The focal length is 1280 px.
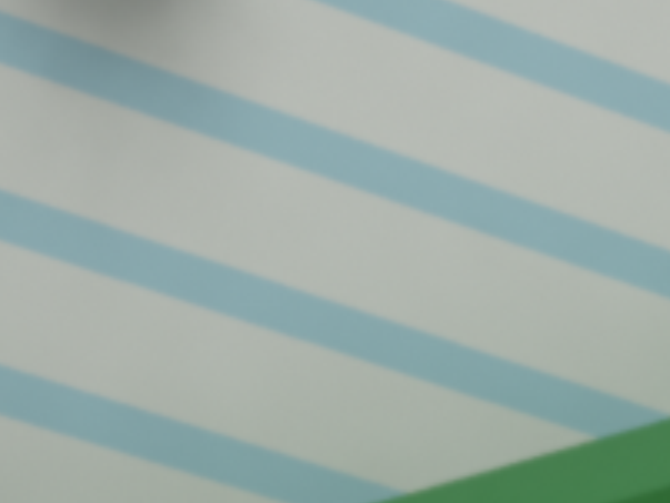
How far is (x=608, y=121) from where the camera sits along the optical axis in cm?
17.2

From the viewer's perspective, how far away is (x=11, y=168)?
175mm

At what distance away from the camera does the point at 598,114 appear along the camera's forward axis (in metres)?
0.172

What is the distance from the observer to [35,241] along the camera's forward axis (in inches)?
6.92
